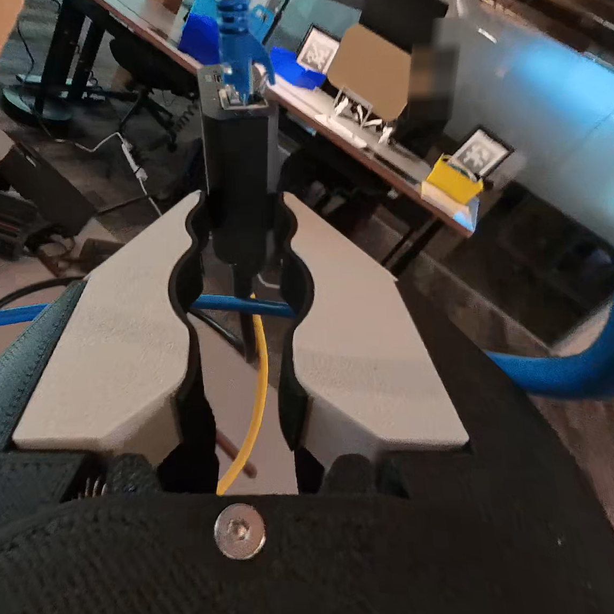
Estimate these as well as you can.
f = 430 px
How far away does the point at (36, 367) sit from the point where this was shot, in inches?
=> Approximately 2.8in.
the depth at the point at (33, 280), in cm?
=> I'd estimate 66.2cm.
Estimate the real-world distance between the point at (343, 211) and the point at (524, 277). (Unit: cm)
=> The distance is about 219.2cm.
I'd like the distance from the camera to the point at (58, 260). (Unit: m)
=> It's roughly 0.713m from the lens.
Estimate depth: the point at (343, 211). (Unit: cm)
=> About 235.1cm.
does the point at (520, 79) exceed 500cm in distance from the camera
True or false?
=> false
